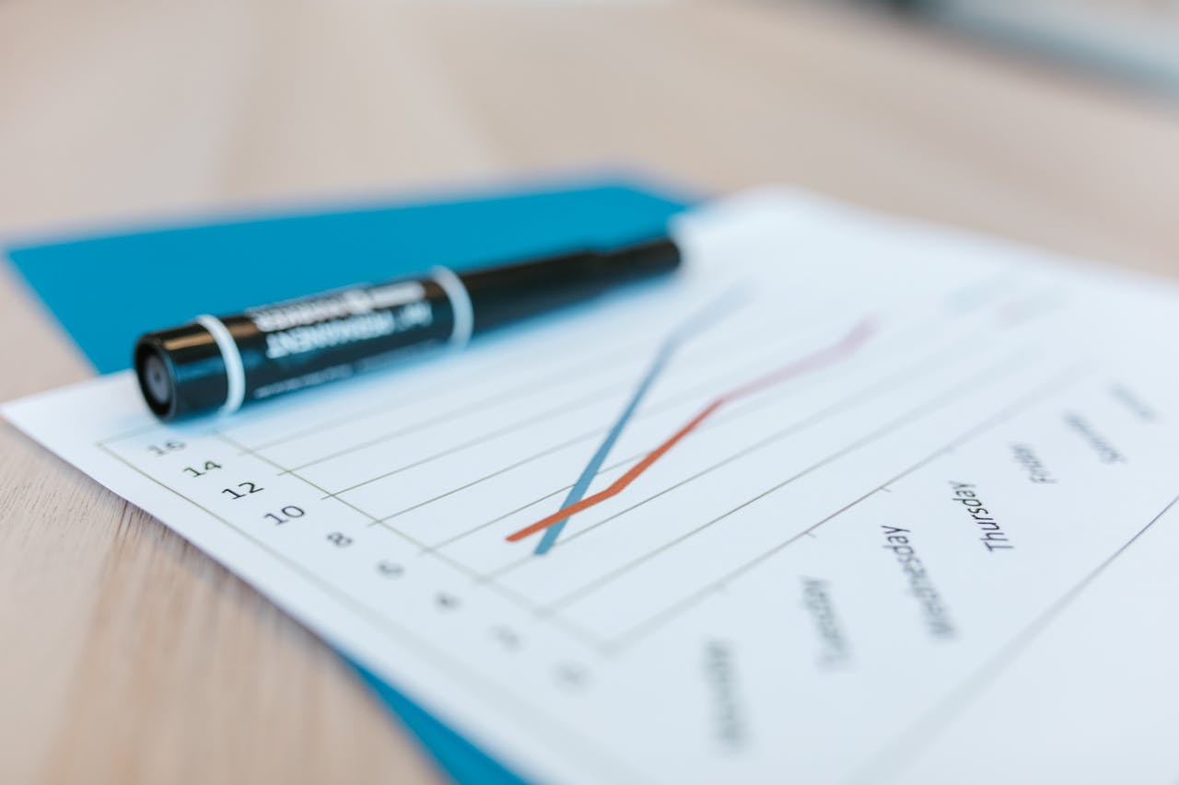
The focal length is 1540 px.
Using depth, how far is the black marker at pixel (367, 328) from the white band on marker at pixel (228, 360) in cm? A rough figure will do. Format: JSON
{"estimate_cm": 3}
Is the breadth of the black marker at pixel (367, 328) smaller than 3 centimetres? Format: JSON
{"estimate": true}
